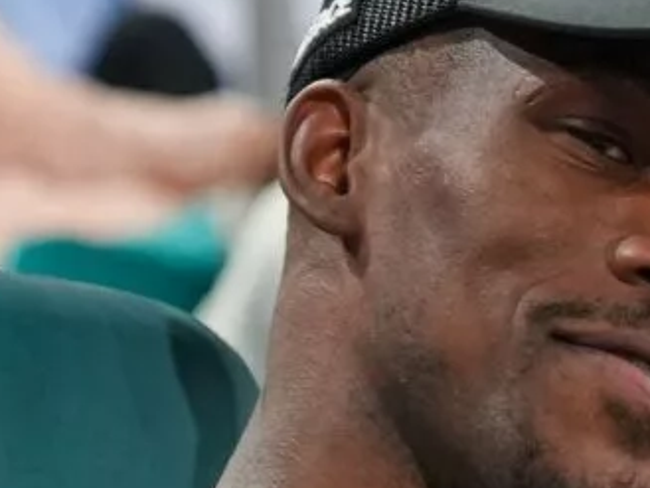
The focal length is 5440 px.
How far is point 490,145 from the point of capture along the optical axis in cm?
210

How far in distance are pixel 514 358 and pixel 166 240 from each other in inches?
113

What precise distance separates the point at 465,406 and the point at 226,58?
3.48 meters

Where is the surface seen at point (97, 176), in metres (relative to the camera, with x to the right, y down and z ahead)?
(-0.21, -0.06, 5.07)

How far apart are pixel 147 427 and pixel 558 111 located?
1.12ft

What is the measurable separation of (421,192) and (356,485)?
0.40ft

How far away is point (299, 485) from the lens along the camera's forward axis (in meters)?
2.16

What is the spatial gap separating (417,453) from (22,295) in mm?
254

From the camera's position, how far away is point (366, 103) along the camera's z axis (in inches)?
86.4

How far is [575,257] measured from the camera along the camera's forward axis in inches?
81.7

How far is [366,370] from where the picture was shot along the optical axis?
84.4 inches

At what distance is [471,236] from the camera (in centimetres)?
209

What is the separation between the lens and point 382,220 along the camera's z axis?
7.04ft

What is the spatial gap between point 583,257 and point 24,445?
11.6 inches

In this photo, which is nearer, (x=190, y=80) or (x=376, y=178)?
(x=376, y=178)

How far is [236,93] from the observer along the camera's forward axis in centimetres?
552

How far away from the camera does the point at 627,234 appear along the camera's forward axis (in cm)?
208

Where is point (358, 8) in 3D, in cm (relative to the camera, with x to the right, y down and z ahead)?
(1, -9, 220)

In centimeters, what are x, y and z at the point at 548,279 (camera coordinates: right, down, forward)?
(9, 1, 208)

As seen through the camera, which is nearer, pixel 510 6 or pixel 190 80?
pixel 510 6
